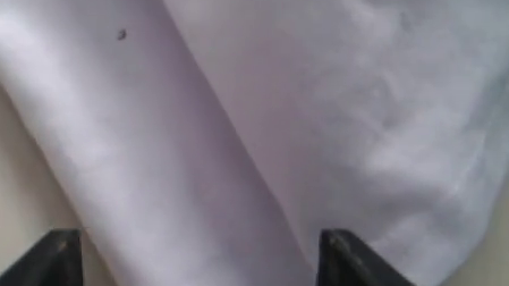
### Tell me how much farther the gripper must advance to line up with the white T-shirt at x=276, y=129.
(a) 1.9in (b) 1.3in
b

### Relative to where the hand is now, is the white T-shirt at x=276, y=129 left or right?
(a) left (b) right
b

